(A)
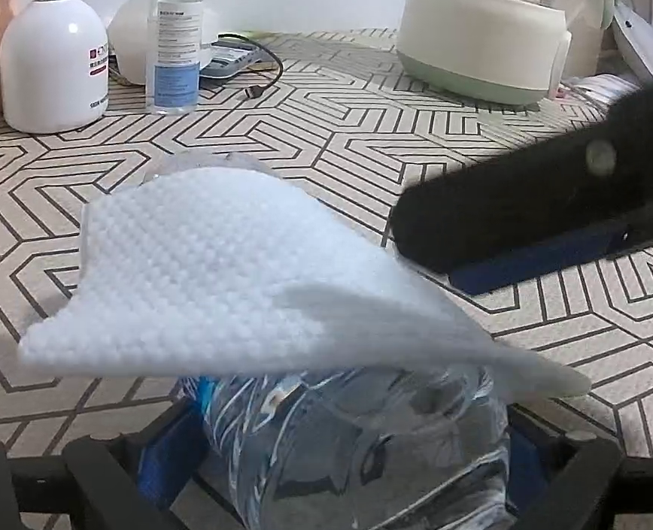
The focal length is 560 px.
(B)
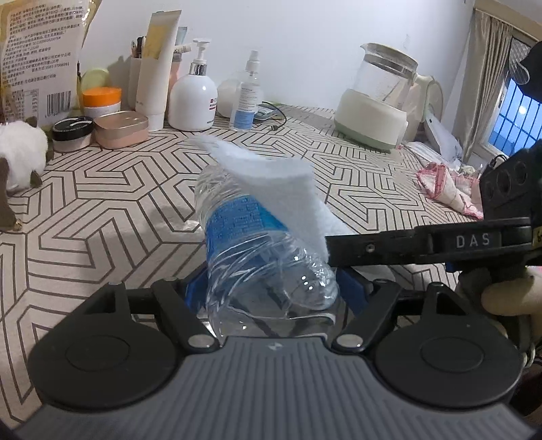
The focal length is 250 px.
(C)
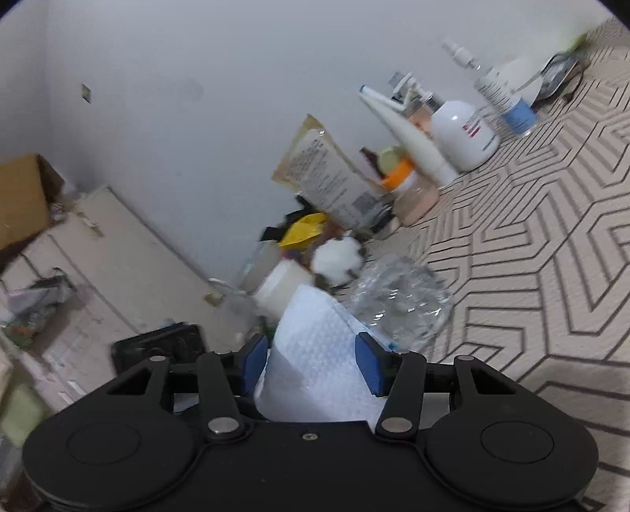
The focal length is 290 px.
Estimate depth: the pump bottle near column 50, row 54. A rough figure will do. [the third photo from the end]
Around 29 centimeters.
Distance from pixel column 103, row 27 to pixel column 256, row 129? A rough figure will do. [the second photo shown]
Around 35 centimeters.
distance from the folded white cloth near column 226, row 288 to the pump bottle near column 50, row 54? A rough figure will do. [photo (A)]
Around 27 centimeters.
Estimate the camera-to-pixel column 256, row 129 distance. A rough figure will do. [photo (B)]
Around 42 centimeters.
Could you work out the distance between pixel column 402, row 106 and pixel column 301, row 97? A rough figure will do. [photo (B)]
Around 32 centimeters.
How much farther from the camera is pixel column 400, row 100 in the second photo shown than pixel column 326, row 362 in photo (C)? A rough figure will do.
34 centimeters.
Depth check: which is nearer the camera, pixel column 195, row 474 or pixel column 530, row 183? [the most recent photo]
Pixel column 195, row 474.
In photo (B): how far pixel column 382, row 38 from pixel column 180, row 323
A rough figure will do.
Around 114 centimeters.
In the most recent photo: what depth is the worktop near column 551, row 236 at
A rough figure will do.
Around 13 centimeters.
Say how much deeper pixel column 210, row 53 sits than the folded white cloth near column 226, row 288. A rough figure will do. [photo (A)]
Around 30 centimeters.
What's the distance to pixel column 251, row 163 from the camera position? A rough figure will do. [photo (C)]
Around 70 centimeters.
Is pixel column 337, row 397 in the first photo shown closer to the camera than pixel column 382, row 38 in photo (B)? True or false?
True.
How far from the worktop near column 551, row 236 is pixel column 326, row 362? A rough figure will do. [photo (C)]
Around 16 centimeters.
